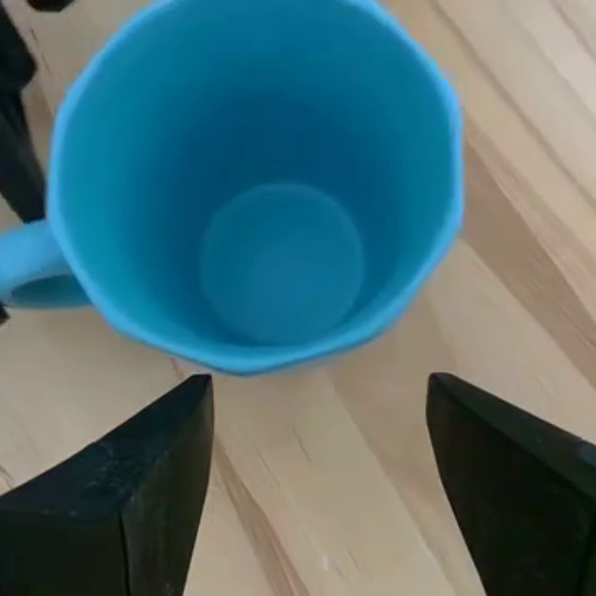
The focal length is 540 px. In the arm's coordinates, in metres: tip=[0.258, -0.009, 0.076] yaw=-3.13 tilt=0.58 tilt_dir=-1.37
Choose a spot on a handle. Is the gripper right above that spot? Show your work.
Handle: at (32, 282)
Going straight down, the gripper lands at: (335, 402)
Gap right in the picture ≈ -0.075 m
Gap up in the picture ≈ 0.029 m
Picture right, in the arm's axes = (cos(yaw), sin(yaw)) = (cos(-3.13), sin(-3.13)) = (-1.000, -0.012)
Picture up, in the arm's axes = (-sin(yaw), cos(yaw)) = (0.012, -1.000)
Move = gap right * picture right + gap up * picture up = -0.075 * (-1.000, -0.012) + 0.029 * (0.012, -1.000) = (0.075, -0.028) m
New position = tip + move = (0.258, -0.009) + (0.075, -0.028) = (0.333, -0.037) m
Length of the move = sqrt(0.075^2 + (-0.028)^2) = 0.080 m
Lined up (within 0.02 m)? 0.080 >= 0.02, so no
